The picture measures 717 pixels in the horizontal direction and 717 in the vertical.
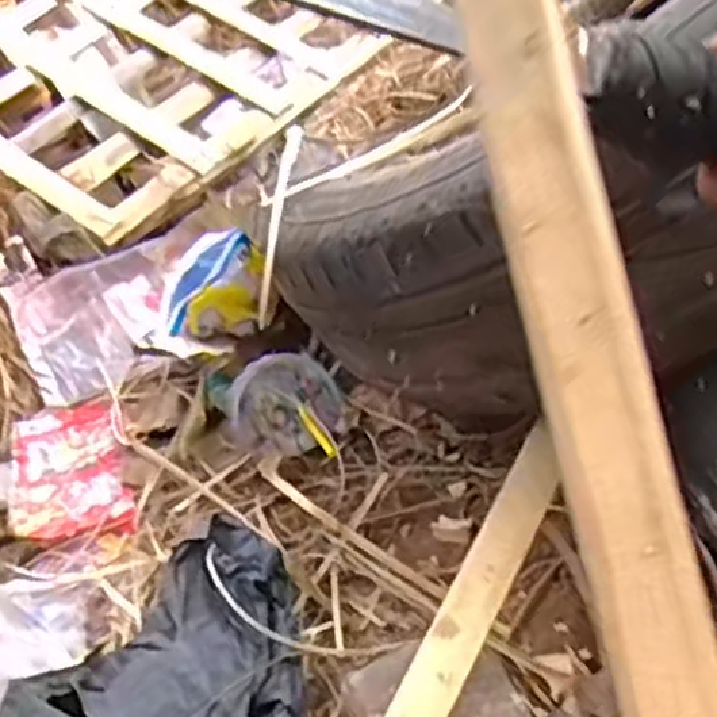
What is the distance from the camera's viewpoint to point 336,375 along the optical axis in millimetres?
861

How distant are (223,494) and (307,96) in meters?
0.430

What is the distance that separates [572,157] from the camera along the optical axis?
0.281 metres

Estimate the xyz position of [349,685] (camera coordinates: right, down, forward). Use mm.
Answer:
(-5, 208, 612)

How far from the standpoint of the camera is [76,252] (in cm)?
102.7

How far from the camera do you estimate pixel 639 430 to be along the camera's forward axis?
266 mm

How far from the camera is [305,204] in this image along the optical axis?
713mm

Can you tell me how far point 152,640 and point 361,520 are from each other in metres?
0.186

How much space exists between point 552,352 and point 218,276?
65.3 centimetres

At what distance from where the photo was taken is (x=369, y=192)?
24.98 inches

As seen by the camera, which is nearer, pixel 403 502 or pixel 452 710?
pixel 452 710

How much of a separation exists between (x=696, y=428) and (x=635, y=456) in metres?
0.389

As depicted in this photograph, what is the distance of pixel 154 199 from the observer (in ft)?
3.126

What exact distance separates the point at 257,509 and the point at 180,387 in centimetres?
17.9

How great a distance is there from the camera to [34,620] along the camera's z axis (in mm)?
721

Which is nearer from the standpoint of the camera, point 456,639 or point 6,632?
point 456,639

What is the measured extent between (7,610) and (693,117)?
591 mm

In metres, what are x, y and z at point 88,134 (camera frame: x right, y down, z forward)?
(-0.299, -0.248, 1.099)

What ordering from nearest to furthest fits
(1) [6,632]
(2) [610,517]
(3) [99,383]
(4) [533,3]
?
(2) [610,517] → (4) [533,3] → (1) [6,632] → (3) [99,383]

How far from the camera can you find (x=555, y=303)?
0.276 m

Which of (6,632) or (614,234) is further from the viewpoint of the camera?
(6,632)

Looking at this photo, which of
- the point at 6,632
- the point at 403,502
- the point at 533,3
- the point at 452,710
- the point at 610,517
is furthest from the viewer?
the point at 403,502

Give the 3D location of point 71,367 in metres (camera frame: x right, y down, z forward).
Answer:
(-0.277, 0.009, 0.950)
